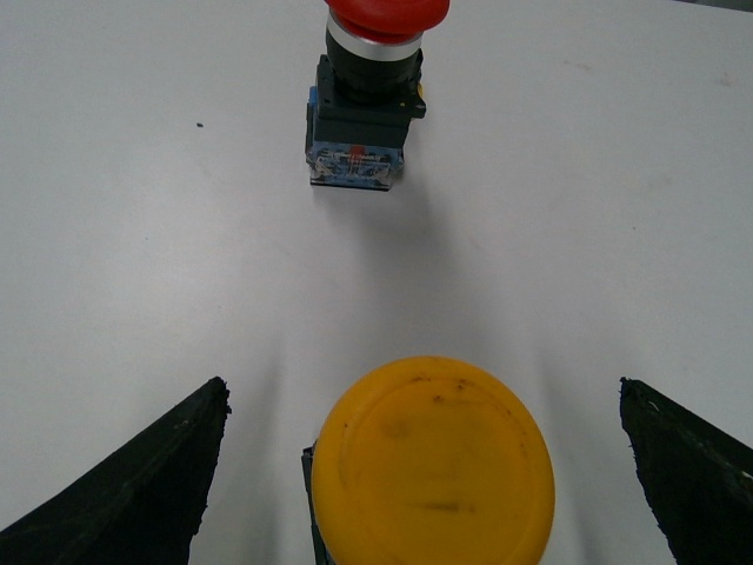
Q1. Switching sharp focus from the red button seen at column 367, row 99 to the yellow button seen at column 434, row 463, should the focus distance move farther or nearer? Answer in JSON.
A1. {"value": "nearer"}

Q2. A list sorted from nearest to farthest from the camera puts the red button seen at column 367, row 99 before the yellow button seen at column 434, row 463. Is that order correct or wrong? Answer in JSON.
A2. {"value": "wrong"}

